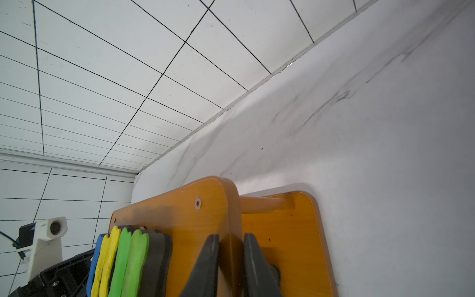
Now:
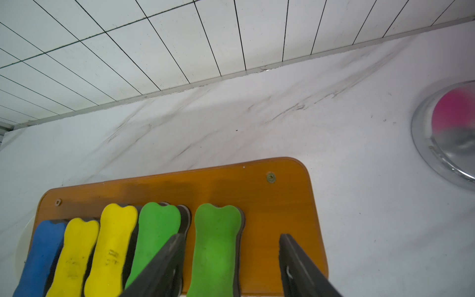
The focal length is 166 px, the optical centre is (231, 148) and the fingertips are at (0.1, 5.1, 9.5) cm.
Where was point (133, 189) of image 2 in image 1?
[135, 212]
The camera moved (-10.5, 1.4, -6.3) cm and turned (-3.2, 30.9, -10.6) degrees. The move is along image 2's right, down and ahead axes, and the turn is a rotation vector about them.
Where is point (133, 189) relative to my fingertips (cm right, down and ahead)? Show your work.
In image 1: (135, 212)
Lens distortion: small
Without the rotation = (135, 212) rotated by (3.2, -30.9, 10.6) degrees = (-84, 203)
Shift in x = -84 − 133 = -217 px
Pixels from centre = -84 − 231 = -315 px
Depth = (focal length × move right − pixels from centre × move ahead) ÷ shift = (166 × (-10.5) − (-315) × (-6.3)) ÷ (-217) = (-1743 − 1984.5) ÷ (-217) = -3727.5 ÷ (-217) = 17.2 cm
Right of the camera ≈ -10.1 cm
Down from the camera ≈ 3.9 cm
From the fingertips = (right, down, depth) − fingertips = (-10.1, 3.9, 17.2) − (0.1, 5.1, 9.5) = (-10.2, -1.2, 7.7) cm
If I closed now, would that point be between the fingertips? no
